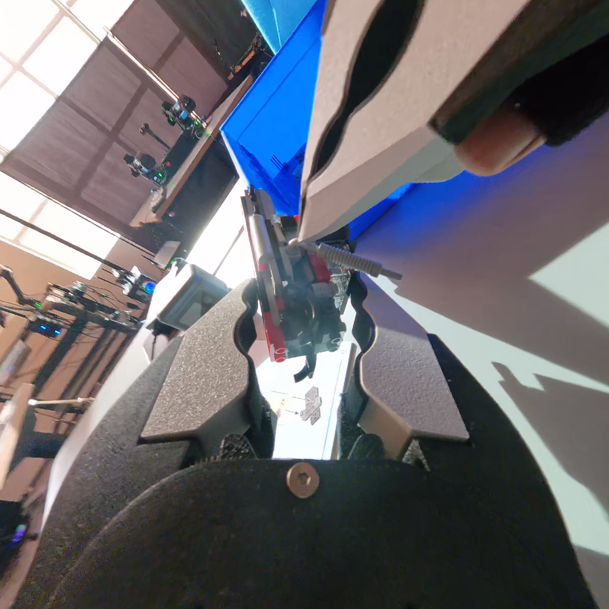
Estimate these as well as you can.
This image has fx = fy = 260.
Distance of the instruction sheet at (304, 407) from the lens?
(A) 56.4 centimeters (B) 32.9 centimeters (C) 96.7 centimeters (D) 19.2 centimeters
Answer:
D
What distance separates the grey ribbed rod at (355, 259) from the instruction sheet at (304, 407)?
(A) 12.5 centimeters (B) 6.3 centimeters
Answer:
A
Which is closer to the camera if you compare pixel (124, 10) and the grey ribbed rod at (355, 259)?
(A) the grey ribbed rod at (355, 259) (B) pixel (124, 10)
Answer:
A
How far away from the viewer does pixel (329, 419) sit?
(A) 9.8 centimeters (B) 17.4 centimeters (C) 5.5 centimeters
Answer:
B
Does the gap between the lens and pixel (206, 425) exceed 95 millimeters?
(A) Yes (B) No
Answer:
B
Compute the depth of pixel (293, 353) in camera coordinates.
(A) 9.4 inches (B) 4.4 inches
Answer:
B
